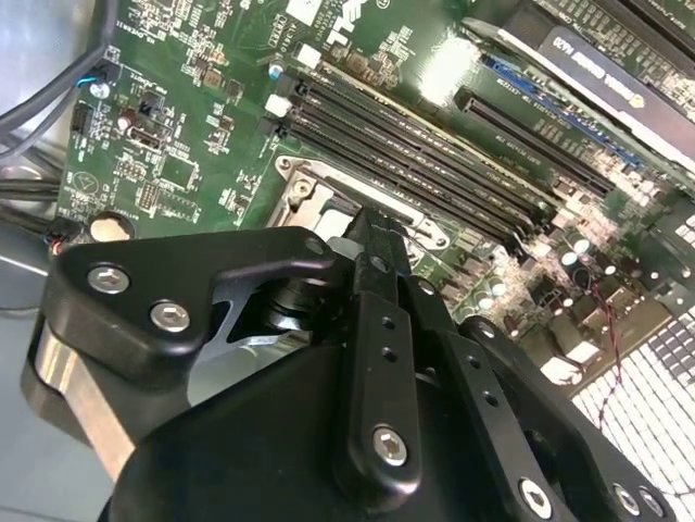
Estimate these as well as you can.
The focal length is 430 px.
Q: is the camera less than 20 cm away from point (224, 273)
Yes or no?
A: Yes.
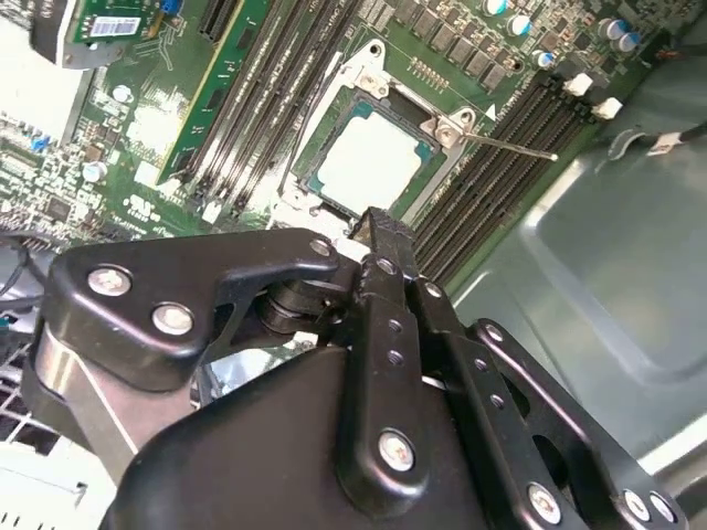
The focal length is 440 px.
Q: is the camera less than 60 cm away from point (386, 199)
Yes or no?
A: Yes.
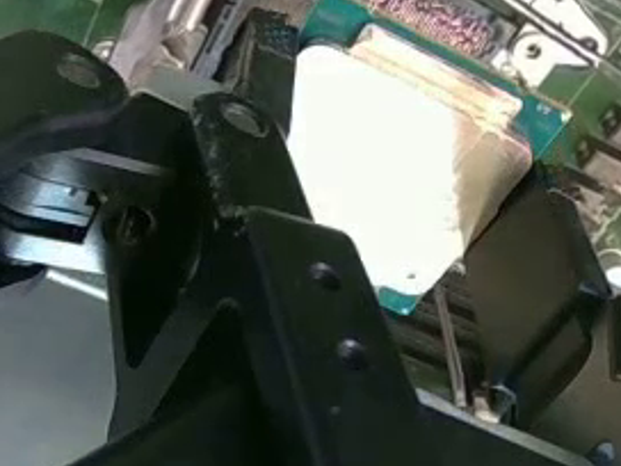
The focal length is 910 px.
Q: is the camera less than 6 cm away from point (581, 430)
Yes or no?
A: No.
